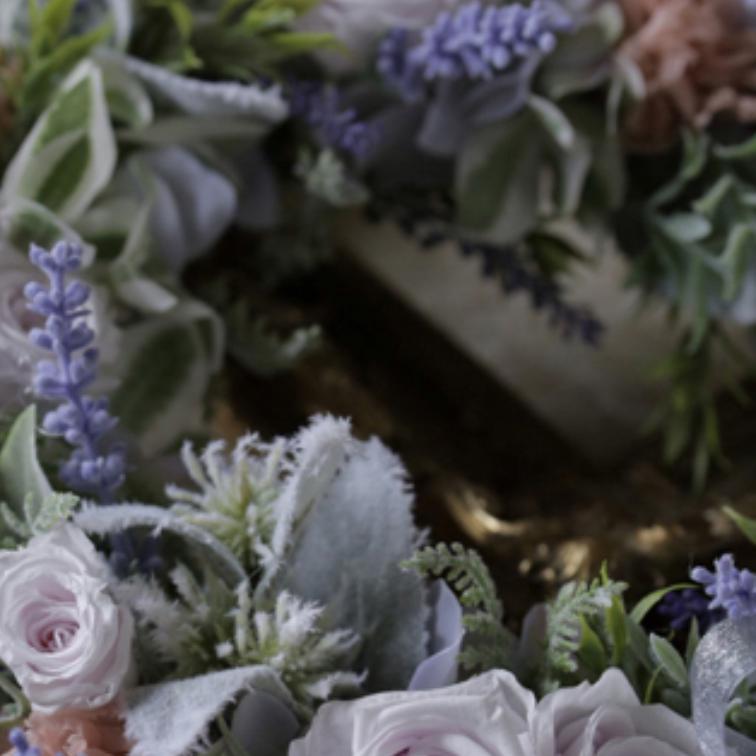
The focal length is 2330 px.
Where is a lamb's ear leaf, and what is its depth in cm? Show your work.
Pixel: (364, 562)
Endpoints: (352, 446), (386, 689)
Size in the image = sqrt((386 - 352)**2 + (689 - 446)**2) = 245 px
Physical size ~ 4.9 cm
Depth = focal length * physical size / size in the image = 2330 * 4.9 / 245 = 46.6 cm
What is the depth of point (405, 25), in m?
0.585
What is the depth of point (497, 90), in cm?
59.0
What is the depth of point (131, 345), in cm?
54.1
